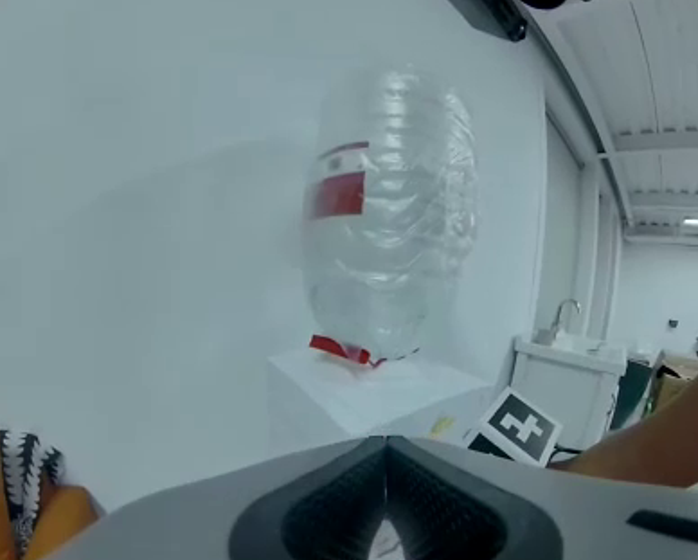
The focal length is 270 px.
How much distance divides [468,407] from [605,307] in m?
4.303

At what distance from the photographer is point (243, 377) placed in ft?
1.821

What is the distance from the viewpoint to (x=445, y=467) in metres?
0.074

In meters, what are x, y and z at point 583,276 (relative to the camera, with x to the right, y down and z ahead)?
(2.690, -0.092, 2.457)

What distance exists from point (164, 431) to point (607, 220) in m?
4.916

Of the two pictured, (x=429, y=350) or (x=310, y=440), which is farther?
(x=429, y=350)

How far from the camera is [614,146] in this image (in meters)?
2.203

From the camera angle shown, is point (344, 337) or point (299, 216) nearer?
point (344, 337)

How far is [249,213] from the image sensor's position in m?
0.557

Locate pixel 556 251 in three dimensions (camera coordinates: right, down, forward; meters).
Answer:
(1.835, -0.292, 2.004)

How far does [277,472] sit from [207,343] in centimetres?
51.8

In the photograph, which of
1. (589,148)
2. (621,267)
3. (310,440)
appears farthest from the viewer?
(621,267)

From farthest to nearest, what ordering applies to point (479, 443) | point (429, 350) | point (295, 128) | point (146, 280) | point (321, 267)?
1. point (429, 350)
2. point (295, 128)
3. point (146, 280)
4. point (321, 267)
5. point (479, 443)

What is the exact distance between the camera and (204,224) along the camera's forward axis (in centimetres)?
51.3

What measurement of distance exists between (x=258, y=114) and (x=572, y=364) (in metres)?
1.564

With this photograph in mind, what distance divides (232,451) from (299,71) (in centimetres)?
91.5

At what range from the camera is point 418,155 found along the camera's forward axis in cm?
35.5

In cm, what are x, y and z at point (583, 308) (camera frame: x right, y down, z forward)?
(266.7, 28.7, 241.2)

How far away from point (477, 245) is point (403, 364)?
763mm

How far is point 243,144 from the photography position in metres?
0.544

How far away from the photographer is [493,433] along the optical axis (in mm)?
177

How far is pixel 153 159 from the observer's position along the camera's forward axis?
455mm

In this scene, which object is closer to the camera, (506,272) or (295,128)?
(295,128)
